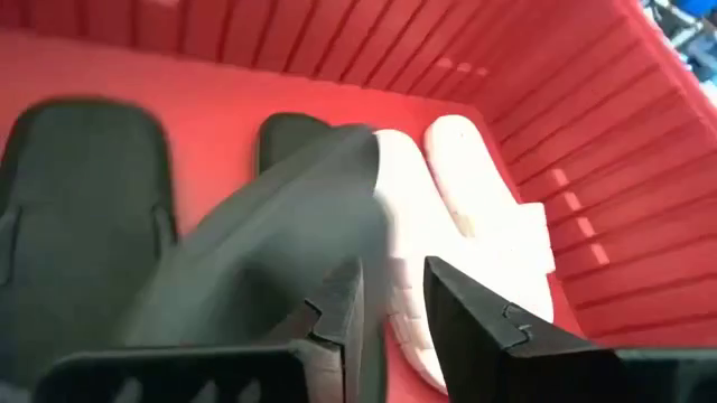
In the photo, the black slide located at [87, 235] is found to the left of the gripper.
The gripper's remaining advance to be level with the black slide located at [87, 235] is 9.1 centimeters.
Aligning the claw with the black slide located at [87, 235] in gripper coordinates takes 16.8 centimeters left and 3.2 centimeters down.
